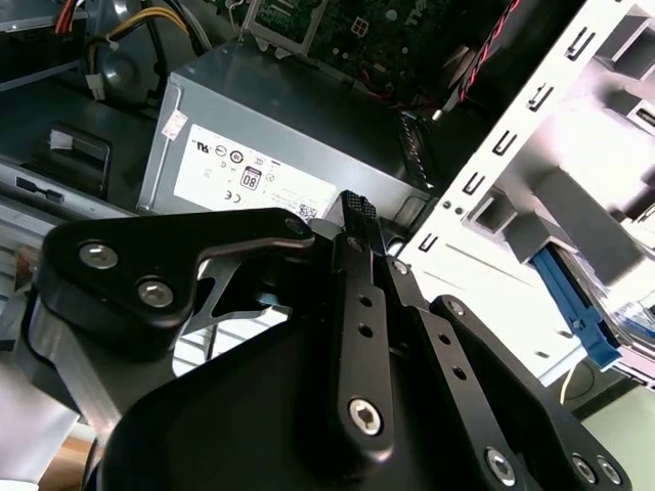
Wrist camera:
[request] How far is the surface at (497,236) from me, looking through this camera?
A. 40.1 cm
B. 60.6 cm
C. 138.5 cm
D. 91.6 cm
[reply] A
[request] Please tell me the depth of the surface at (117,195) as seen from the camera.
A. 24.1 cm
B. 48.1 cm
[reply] A
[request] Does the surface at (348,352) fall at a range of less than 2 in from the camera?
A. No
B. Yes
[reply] A
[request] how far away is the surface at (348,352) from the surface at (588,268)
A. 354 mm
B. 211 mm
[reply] A
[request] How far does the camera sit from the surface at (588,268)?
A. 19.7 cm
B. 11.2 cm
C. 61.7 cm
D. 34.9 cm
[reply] D
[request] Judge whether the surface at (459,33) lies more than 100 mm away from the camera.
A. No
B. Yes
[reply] B
